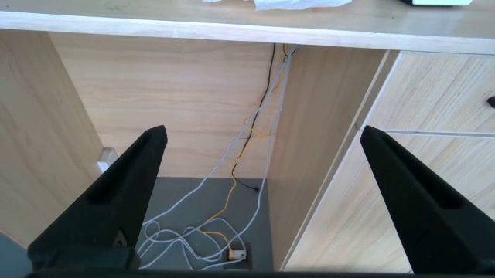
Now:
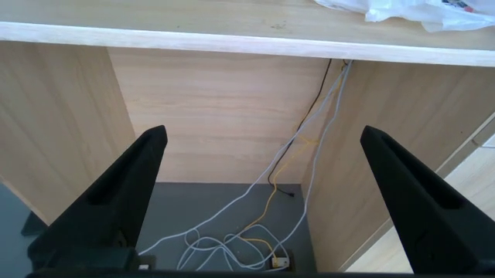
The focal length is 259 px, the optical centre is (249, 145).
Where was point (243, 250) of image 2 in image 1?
[201, 243]
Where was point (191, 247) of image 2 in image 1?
[149, 239]
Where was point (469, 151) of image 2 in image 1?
[353, 135]
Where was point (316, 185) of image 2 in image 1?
[274, 179]
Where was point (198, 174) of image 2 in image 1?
[163, 168]
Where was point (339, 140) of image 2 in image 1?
[286, 133]
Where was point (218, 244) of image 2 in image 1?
[177, 236]
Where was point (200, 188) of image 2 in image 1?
[166, 181]
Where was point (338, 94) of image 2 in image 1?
[285, 87]
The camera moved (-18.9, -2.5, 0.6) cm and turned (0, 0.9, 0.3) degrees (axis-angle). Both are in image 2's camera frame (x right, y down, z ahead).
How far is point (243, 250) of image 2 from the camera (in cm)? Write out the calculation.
Same point in image 1: (201, 243)
Lens distortion: small
Without the rotation = (201, 243) rotated by (0, -0.9, -0.3) degrees = (197, 244)
Shift in x = 197 - 243 = -46 px
Pixels from centre = 197 - 249 = -52 px
Depth = (focal length * move right - pixels from centre * move ahead) / shift = (259 * (-18.9) - (-52) * 0.6) / (-46) = (-4895.1 - (-31.2)) / (-46) = -4863.9 / (-46) = 105.7 cm
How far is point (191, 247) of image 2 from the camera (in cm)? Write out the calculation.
Same point in image 1: (149, 239)
Lens distortion: small
Without the rotation = (149, 239) rotated by (0, -0.9, -0.3) degrees = (145, 240)
Shift in x = 145 - 191 = -46 px
Pixels from centre = 145 - 249 = -104 px
Depth = (focal length * move right - pixels from centre * move ahead) / shift = (259 * (-18.9) - (-104) * 0.6) / (-46) = (-4895.1 - (-62.4)) / (-46) = -4832.7 / (-46) = 105.1 cm
